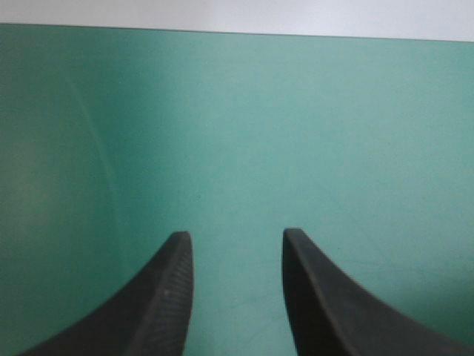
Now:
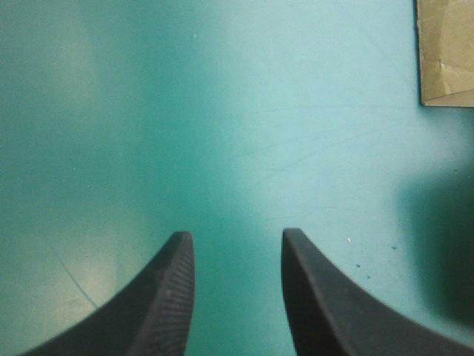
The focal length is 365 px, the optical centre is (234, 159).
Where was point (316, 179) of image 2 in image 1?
hidden
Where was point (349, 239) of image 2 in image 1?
out of view
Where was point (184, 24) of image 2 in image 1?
[201, 189]
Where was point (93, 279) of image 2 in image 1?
out of view
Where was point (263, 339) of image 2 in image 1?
out of view
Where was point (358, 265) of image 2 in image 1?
out of view
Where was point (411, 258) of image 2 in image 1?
out of view
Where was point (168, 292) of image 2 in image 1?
on the gripper
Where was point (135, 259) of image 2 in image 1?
out of view
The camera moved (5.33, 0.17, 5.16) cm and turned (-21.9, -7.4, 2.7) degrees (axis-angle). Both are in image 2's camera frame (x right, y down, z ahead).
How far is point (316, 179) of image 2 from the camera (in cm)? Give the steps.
Match in image 1: hidden, so can't triangulate
Estimated depth: about 27.2 cm
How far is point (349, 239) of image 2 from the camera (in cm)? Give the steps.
Match in image 1: out of view, so can't triangulate
Estimated depth: about 26.4 cm
